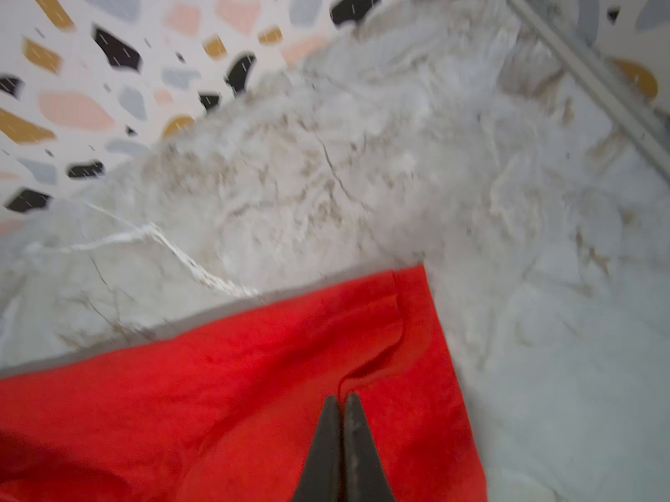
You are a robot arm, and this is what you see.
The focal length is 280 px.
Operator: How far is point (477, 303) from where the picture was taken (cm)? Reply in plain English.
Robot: Somewhere near 19.2 cm.
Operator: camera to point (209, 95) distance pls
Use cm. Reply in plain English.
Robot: Its depth is about 34.9 cm.
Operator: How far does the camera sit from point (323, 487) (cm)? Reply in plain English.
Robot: Somewhere near 6.0 cm.
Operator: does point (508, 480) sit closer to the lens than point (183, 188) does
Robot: Yes.
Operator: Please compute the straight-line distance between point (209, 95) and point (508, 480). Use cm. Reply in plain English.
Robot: ~43.9 cm
